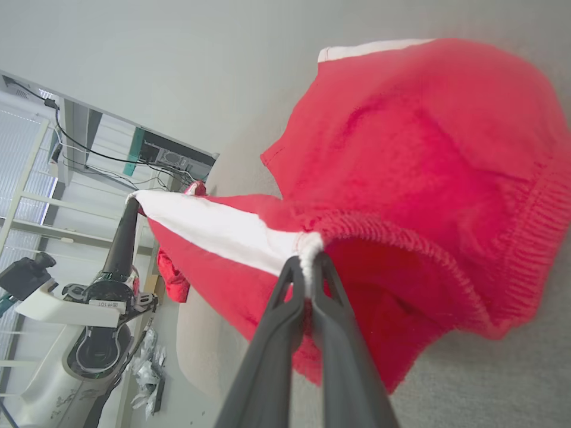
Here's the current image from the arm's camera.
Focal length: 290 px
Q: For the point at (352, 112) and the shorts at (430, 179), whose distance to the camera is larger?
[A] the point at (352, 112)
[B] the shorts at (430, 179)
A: [A] the point at (352, 112)
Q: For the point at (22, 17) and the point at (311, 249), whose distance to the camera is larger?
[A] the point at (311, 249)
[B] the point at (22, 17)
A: [B] the point at (22, 17)
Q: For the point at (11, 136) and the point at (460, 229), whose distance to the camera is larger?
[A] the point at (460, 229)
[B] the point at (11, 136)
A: [B] the point at (11, 136)
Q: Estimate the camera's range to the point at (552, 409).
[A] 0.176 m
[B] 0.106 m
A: [B] 0.106 m
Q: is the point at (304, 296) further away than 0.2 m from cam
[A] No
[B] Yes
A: [A] No
